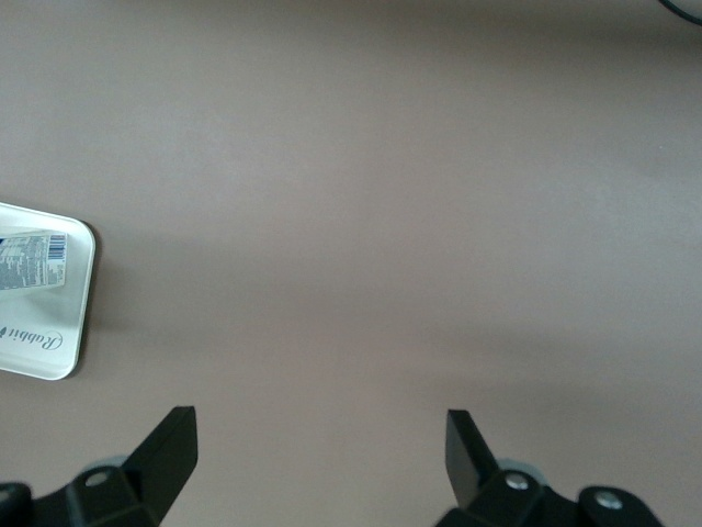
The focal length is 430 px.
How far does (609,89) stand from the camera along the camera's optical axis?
0.509 metres

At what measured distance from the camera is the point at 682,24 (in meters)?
0.499

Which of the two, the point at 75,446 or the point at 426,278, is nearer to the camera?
the point at 426,278

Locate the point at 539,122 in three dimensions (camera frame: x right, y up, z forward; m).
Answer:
(0.227, 0.175, 0.516)

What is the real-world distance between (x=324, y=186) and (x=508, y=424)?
1.281ft

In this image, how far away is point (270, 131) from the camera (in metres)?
0.531

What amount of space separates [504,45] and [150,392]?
63.5 cm

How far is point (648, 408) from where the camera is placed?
0.543m

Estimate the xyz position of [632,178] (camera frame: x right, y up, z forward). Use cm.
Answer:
(34.3, 10.7, 51.7)

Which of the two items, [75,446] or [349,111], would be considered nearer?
[349,111]

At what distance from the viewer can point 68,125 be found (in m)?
0.541

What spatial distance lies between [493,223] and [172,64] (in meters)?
0.448

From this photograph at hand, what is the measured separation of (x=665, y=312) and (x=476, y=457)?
549 mm

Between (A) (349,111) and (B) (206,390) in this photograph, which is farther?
(B) (206,390)

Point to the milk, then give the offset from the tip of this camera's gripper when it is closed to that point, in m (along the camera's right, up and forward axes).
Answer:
(33,262), offset (-0.373, 0.062, 0.340)

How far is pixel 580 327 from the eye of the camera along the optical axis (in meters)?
0.537

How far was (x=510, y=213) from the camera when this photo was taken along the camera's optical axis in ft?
1.731

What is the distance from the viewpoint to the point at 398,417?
559 millimetres
